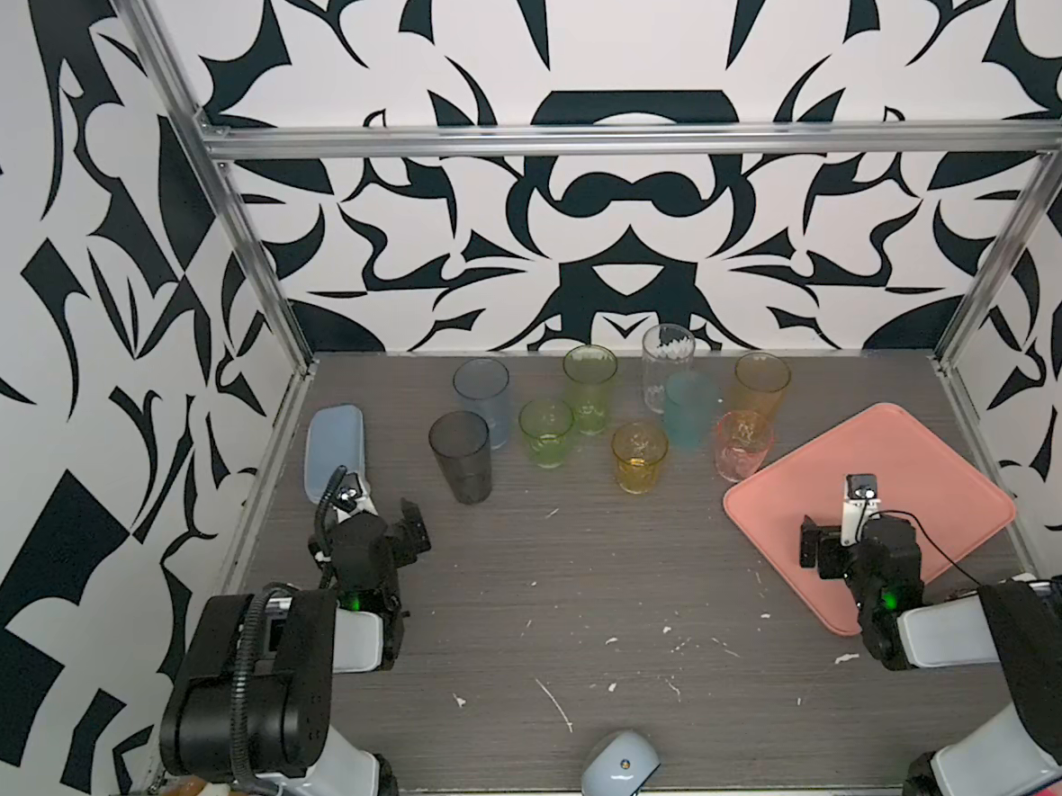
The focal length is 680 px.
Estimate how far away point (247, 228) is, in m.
1.06
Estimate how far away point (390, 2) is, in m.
0.84
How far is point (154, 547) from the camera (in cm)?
88.3
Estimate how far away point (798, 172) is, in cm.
102.3
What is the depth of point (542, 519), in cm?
103.4
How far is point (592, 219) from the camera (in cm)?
108.6
